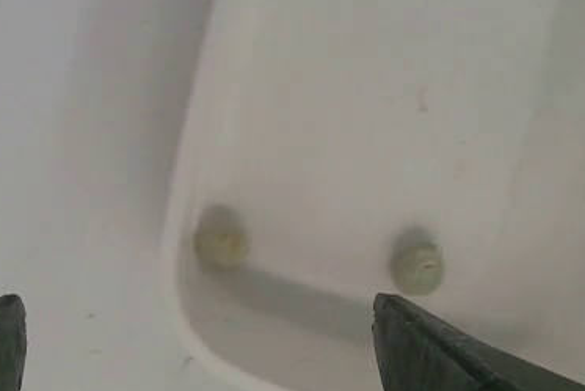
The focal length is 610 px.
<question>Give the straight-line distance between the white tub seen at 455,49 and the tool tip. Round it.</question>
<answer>31 cm.</answer>
